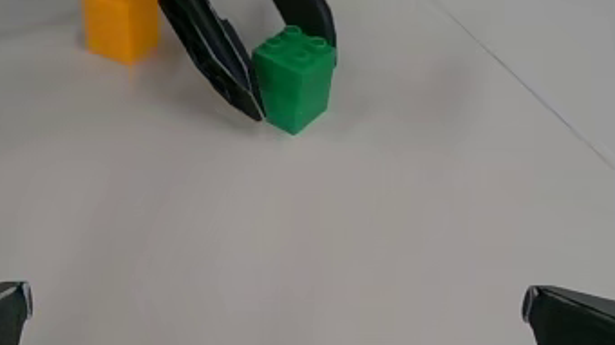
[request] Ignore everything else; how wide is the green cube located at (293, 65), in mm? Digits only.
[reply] 35
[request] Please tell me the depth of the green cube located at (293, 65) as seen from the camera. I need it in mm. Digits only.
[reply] 333
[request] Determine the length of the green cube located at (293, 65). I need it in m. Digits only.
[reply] 0.051
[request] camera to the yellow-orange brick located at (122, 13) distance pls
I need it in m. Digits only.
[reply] 0.366
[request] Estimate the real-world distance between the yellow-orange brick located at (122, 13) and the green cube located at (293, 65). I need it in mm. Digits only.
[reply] 98
